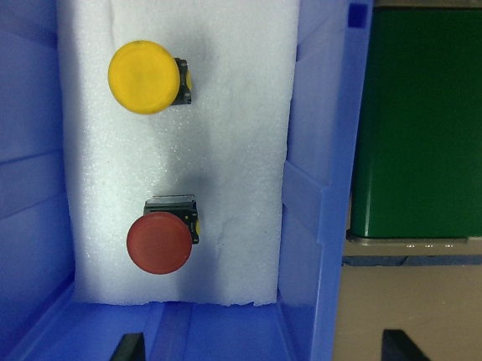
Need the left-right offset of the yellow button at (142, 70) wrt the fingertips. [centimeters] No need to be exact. Maybe 6 centimeters to the left.
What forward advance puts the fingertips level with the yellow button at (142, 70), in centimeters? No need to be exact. Still 6 centimeters.
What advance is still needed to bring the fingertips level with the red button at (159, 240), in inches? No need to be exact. 3 inches in the pointing direction.
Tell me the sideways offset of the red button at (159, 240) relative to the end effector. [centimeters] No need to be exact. I'd say 5 centimeters to the left.
